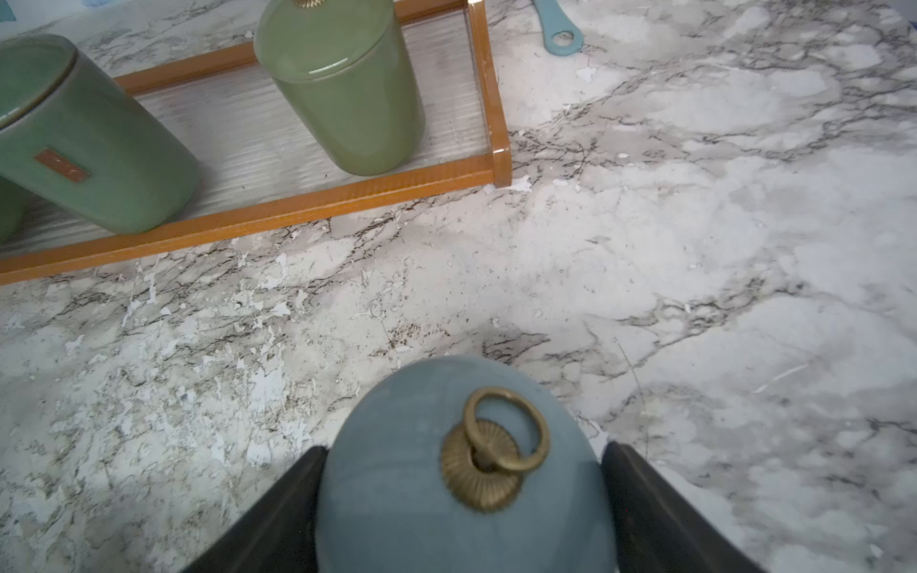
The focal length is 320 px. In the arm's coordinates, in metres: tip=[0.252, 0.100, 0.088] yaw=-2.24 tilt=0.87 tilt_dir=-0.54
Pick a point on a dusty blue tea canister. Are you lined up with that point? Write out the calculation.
Dusty blue tea canister: at (412, 495)
Going straight down, the gripper lands at: (462, 467)
Offset right in the image: about -0.008 m
Offset up in the image: about -0.003 m
Image right, in the arm's axes = (cos(yaw), sin(yaw)) = (cos(-2.24), sin(-2.24)) = (-0.620, -0.784)
Image up, in the arm's axes = (-sin(yaw), cos(yaw)) = (0.784, -0.620)
Move = offset right * image right + offset up * image up = -0.008 * (-0.620, -0.784) + (-0.003) * (0.784, -0.620) = (0.003, 0.008) m
Goal = tip + move = (0.252, 0.100) + (0.003, 0.008) = (0.255, 0.108) m
Length of the move = sqrt(0.003^2 + 0.008^2) = 0.009 m
Lined up (within 0.02 m)? 0.009 < 0.02, so yes
